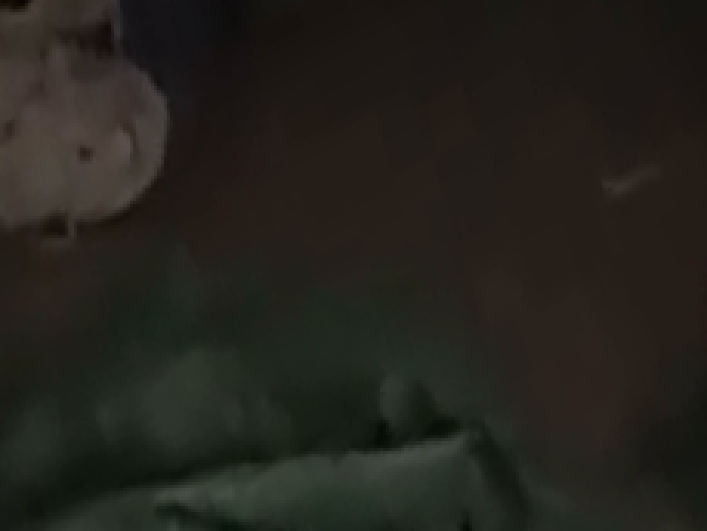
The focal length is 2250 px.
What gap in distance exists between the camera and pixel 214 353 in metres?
1.28

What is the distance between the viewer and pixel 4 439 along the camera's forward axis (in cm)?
128.9

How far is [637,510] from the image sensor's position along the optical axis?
1.54 metres

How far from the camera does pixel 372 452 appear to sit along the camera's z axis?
1.20 metres

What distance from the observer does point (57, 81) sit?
1899 mm

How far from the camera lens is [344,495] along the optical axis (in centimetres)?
120.0

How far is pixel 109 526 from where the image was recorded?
119.0cm

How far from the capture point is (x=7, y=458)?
1.29 meters
